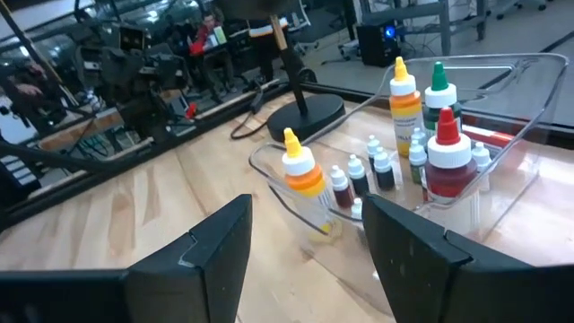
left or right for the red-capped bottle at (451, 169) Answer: Horizontally, the red-capped bottle at (451, 169) is offset from the gripper to the right.
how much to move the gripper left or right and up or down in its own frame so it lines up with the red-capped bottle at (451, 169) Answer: The in-plane displacement from the gripper axis to the red-capped bottle at (451, 169) amounts to 10.8 cm right and 2.4 cm down.
